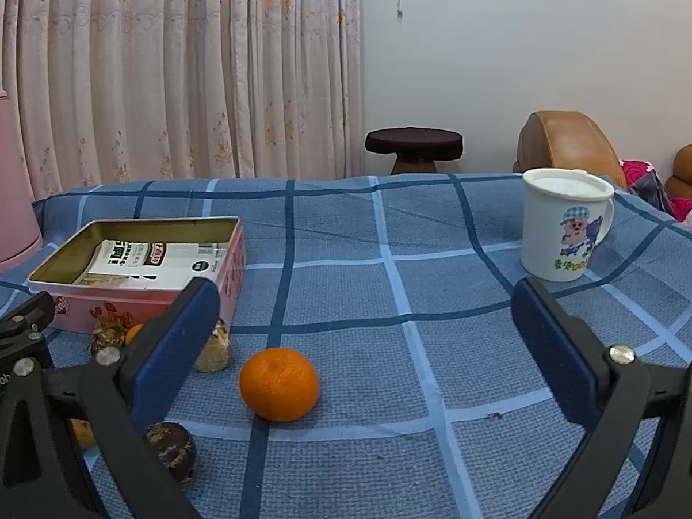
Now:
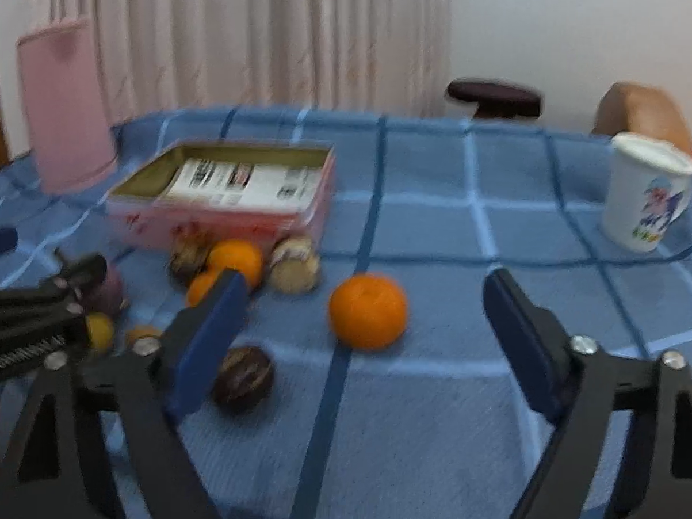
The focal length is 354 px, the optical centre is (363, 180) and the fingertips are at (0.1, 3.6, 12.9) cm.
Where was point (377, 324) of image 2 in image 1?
[288, 396]
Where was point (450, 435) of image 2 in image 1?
[378, 495]
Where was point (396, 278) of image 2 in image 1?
[308, 347]
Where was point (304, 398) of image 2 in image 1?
[229, 471]
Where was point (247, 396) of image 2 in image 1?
[173, 471]
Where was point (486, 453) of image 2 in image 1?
[418, 509]
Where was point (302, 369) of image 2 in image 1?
[224, 444]
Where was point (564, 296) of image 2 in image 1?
[486, 342]
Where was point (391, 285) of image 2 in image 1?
[298, 356]
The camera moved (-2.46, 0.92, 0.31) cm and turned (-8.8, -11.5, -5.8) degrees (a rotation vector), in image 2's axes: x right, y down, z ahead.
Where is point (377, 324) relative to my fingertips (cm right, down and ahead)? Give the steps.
In image 1: (288, 396)
Lens distortion: too large to triangulate
Depth: about 18.0 cm
Right of the camera: about 0.8 cm
Down from the camera: about 7.8 cm
Offset = (right, down, depth) - fingertips = (0.8, 7.8, 18.0) - (0.1, 3.6, 12.9) = (0.7, 4.2, 5.1) cm
Would closing now pinch that exact spot? no
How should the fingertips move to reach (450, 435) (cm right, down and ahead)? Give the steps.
In image 1: (378, 495)
Lens distortion: too large to triangulate
Depth: about 13.8 cm
Right of the camera: about 4.3 cm
Down from the camera: about 12.7 cm
Offset = (right, down, depth) - fingertips = (4.3, 12.7, 13.8) - (0.1, 3.6, 12.9) = (4.2, 9.1, 0.9) cm
Would closing now pinch that exact spot? no
